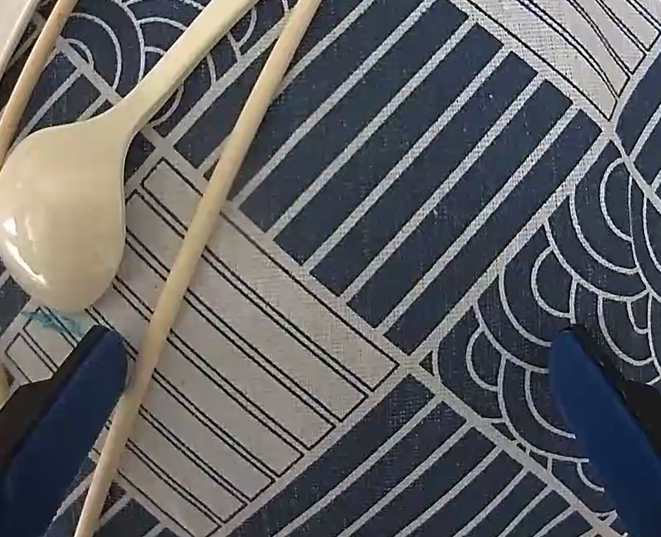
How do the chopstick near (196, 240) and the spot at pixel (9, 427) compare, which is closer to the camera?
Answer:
spot at pixel (9, 427)
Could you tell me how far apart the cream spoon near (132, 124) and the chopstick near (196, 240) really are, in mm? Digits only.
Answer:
30
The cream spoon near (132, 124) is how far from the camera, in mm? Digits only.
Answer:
104
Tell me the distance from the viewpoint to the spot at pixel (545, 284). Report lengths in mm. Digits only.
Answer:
113
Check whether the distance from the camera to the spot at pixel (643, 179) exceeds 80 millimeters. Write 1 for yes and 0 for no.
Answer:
1
